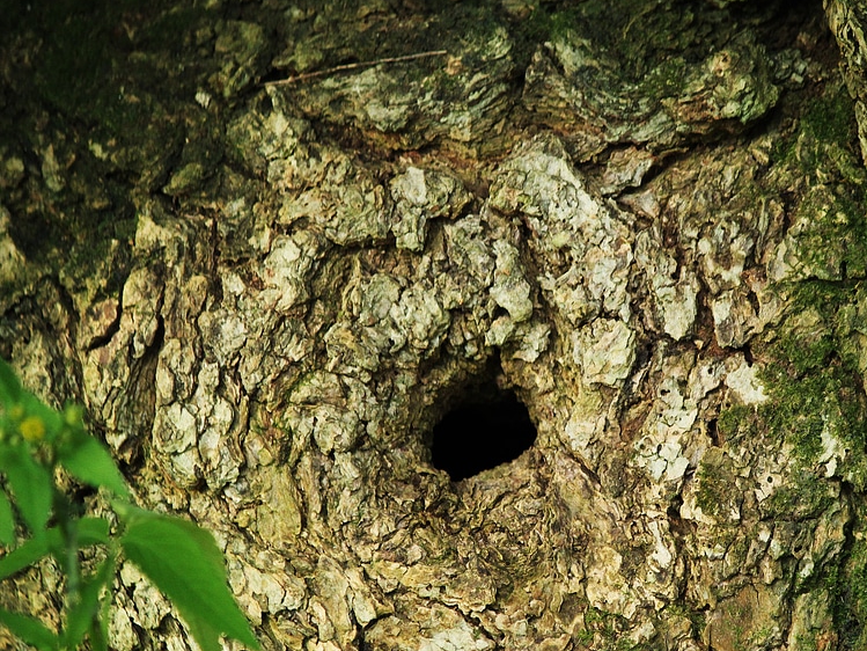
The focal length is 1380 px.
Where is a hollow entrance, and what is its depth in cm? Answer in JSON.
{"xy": [482, 432], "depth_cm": 62.6}
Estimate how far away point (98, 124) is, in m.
0.526
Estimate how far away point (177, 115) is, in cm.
52.7
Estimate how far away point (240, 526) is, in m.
0.513
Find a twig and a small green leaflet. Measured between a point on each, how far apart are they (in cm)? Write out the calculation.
Twig: at (354, 66), depth ≈ 52.6 cm
Small green leaflet: at (189, 580), depth ≈ 37.6 cm
Offset across the image ≈ 17.6 cm
Depth offset = 52.6 - 37.6 = 15.0 cm
Distance = √(offset across the image² + depth offset²) = √(17.6² + 15.0²) = 23.1 cm
